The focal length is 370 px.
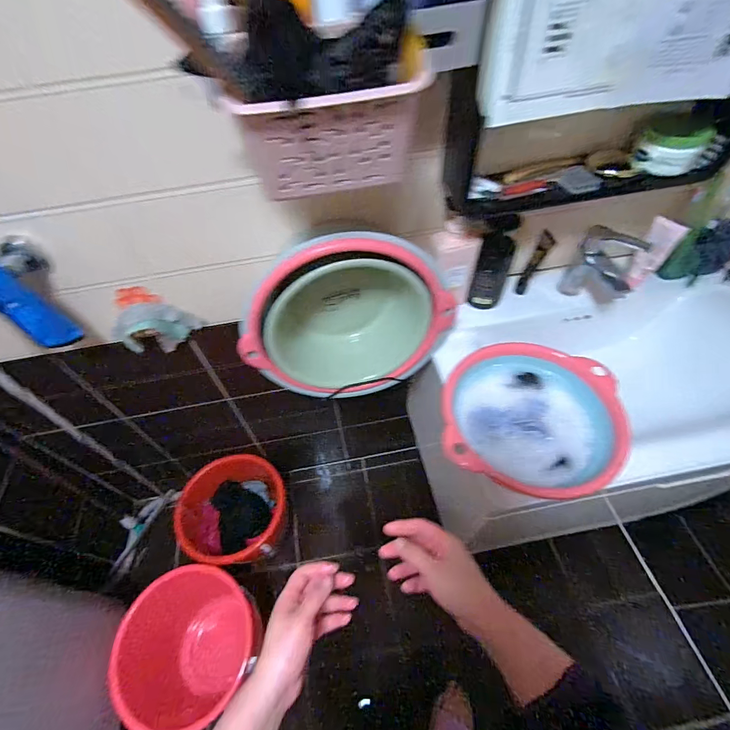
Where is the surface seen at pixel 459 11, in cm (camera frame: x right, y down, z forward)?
(10.6, -40.0, 42.9)

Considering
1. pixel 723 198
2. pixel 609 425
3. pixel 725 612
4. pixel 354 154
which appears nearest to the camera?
pixel 354 154

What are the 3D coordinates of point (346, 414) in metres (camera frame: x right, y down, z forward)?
(-0.072, 0.184, 1.361)

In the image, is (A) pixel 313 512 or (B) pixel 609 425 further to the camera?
(A) pixel 313 512

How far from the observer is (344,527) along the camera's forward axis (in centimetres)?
146.2

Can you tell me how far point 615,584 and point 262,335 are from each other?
4.725 ft

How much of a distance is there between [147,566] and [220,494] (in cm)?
49.2

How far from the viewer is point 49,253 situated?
2.128ft

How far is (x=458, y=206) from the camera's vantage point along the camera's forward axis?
0.68 meters

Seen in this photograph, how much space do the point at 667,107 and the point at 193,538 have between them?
5.146 feet

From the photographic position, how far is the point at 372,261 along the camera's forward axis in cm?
65.8

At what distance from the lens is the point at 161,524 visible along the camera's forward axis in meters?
1.49

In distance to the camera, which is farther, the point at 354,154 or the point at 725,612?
the point at 725,612

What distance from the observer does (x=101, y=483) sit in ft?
4.20

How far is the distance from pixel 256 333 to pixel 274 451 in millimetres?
807

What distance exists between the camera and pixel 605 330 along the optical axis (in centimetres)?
108.1

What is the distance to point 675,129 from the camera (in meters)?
0.60

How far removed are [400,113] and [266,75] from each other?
0.13m

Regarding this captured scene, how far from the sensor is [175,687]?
111.1 cm

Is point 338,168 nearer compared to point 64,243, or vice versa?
point 338,168

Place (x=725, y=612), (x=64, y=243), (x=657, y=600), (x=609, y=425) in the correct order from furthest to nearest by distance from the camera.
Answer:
(x=657, y=600) → (x=725, y=612) → (x=64, y=243) → (x=609, y=425)

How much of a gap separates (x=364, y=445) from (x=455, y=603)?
1022 mm

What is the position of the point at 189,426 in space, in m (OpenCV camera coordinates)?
(-0.630, 0.222, 1.297)
